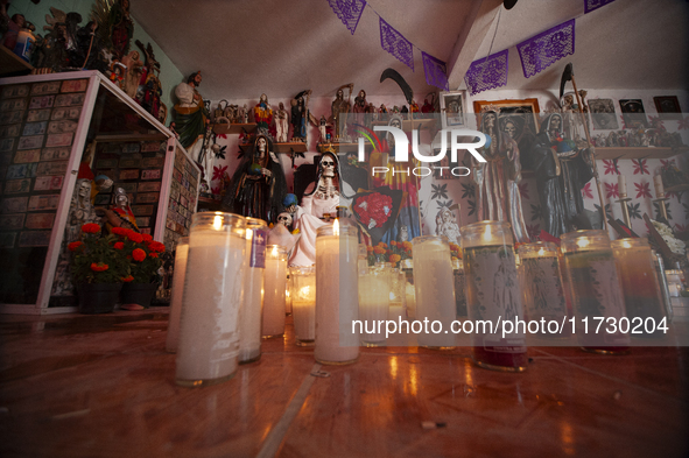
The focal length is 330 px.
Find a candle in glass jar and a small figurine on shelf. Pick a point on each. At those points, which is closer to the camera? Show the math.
Candle in glass jar: at (211, 298), depth ≈ 35.6 cm
Small figurine on shelf: at (262, 114), depth ≈ 202.2 cm
Compare the depths: 35.6 < 202.2
Answer: candle in glass jar
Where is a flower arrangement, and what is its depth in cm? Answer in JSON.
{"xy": [97, 258], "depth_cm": 100.5}
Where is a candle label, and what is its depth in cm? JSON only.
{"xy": [493, 294], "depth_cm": 39.7}
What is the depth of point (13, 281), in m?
0.981
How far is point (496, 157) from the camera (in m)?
1.812
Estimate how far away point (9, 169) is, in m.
1.069
